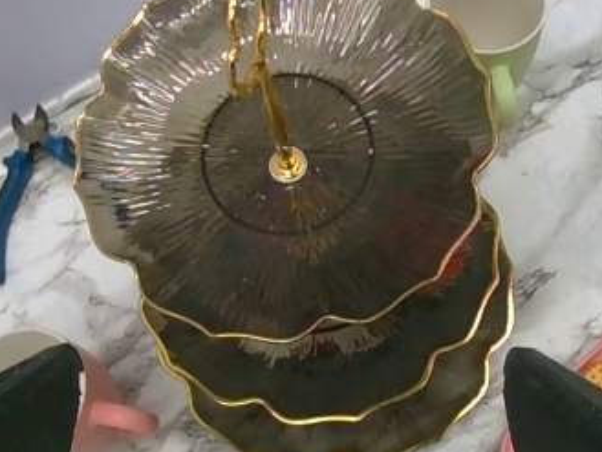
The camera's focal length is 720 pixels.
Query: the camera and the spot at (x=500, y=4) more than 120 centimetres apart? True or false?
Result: false
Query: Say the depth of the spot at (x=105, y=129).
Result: Approximately 30.7 centimetres.
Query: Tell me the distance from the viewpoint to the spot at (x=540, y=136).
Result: The depth is 55.9 centimetres.
